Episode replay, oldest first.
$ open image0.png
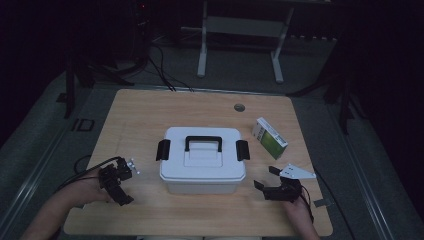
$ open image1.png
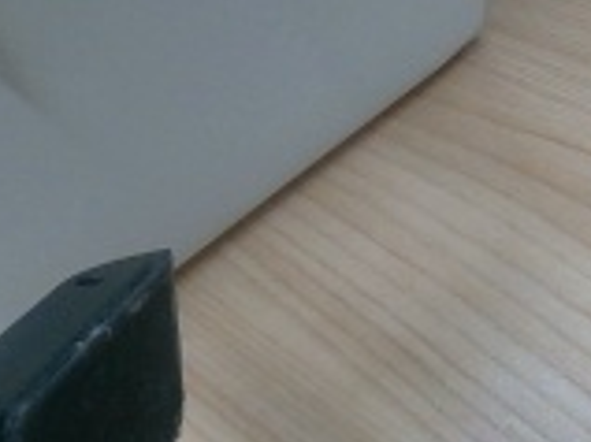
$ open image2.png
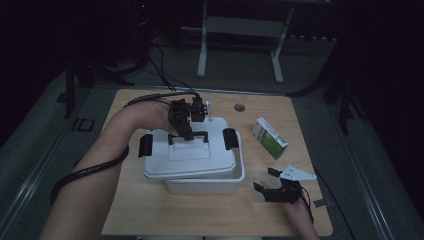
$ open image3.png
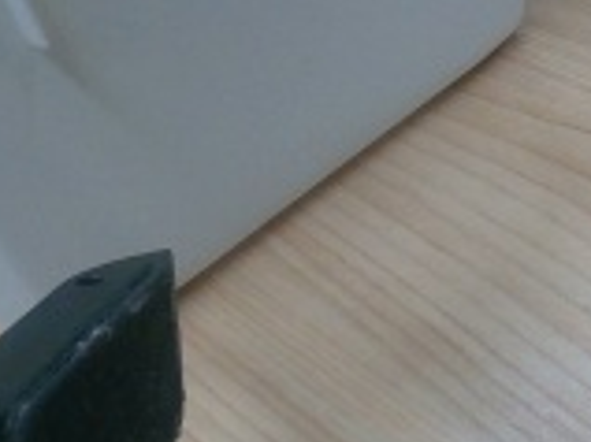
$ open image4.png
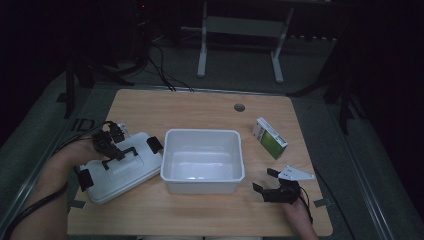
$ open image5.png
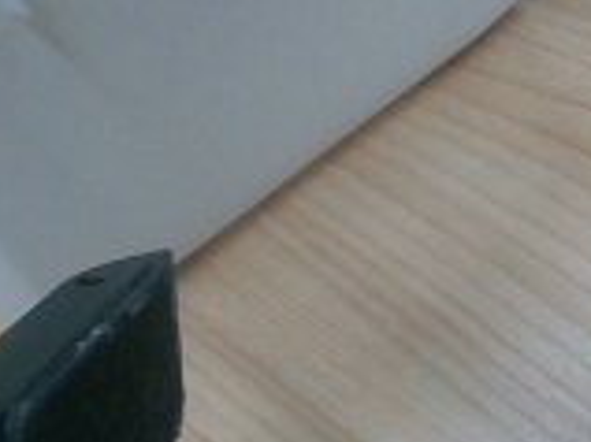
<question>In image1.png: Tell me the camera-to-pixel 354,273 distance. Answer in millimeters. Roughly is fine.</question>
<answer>174</answer>
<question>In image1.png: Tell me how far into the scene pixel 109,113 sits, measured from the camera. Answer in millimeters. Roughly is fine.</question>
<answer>148</answer>
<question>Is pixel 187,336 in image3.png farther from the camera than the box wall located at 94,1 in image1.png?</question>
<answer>Yes</answer>
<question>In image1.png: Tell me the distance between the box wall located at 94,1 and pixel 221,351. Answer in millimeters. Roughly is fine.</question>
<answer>70</answer>
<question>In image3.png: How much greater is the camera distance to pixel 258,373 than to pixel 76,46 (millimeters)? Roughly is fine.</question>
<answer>25</answer>
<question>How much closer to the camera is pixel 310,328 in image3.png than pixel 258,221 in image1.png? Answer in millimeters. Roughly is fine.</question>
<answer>26</answer>
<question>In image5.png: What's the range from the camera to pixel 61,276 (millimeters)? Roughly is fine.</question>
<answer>153</answer>
